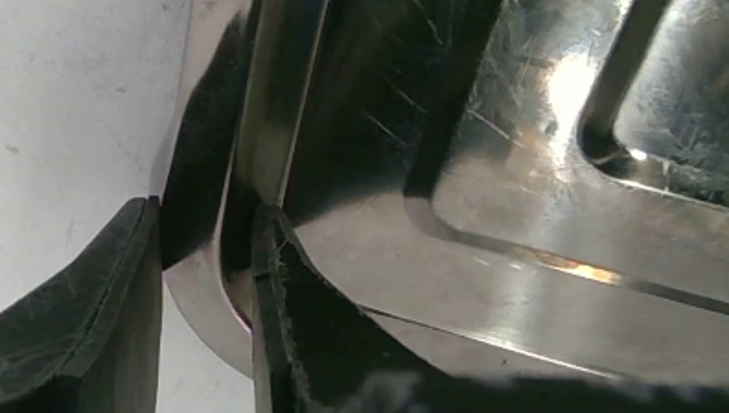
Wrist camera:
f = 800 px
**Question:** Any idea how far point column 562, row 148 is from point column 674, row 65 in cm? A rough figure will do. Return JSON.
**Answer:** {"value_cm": 2}

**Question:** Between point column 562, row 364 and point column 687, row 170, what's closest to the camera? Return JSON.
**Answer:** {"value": "point column 687, row 170"}

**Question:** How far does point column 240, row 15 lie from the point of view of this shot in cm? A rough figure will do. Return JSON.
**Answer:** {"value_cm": 13}

